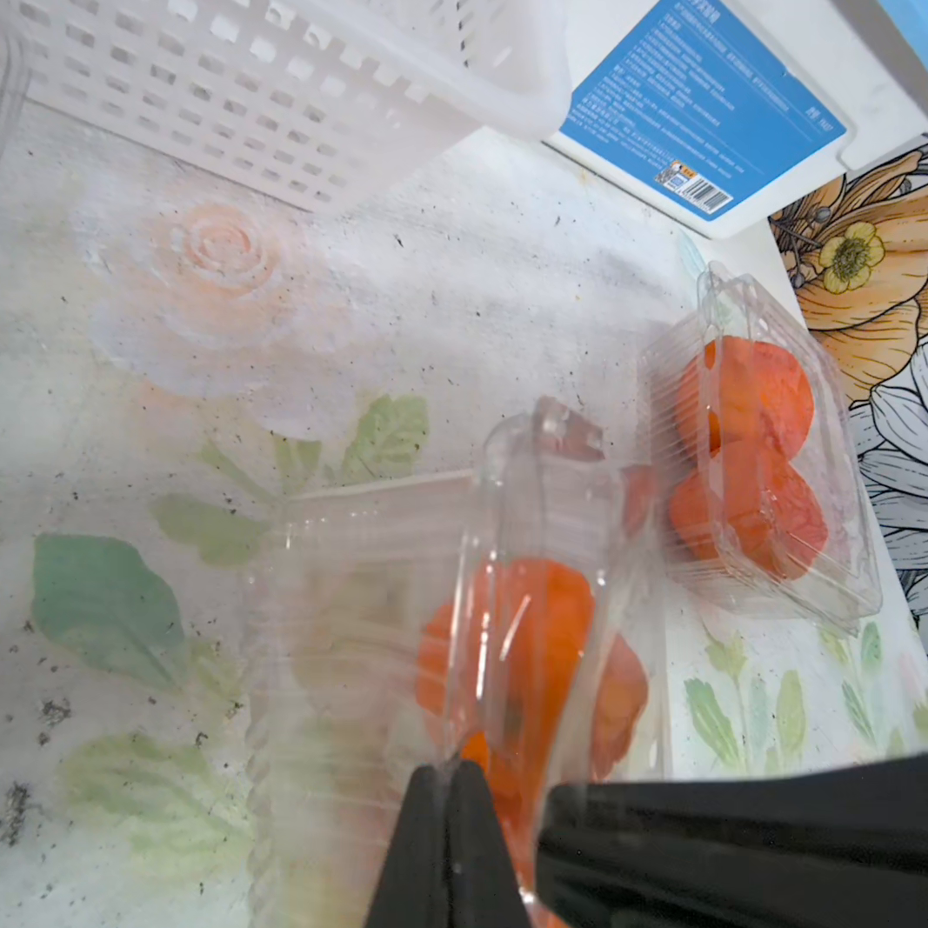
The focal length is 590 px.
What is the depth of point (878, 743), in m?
0.40
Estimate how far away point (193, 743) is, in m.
0.17
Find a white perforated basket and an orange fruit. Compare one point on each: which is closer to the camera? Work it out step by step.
White perforated basket: at (305, 79), depth ~ 16.9 cm
Orange fruit: at (763, 409), depth ~ 30.7 cm
Compare the depths: 16.9 < 30.7
Answer: white perforated basket
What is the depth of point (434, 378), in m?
0.26
